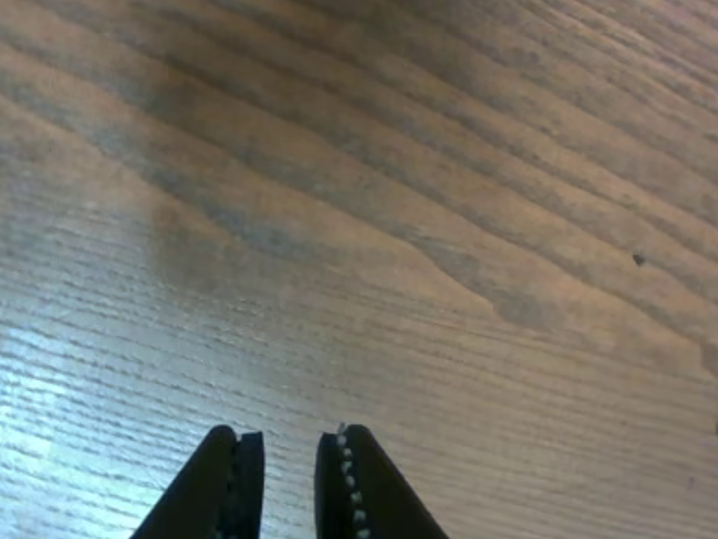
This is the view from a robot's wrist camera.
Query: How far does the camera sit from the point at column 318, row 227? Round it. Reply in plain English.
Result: The point at column 318, row 227 has a depth from the camera of 0.17 m.
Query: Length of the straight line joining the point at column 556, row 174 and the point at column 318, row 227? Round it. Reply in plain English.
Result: Straight-line distance, the point at column 556, row 174 to the point at column 318, row 227: 0.08 m.
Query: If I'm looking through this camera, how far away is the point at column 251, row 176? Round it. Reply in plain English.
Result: The range from the camera to the point at column 251, row 176 is 0.17 m.
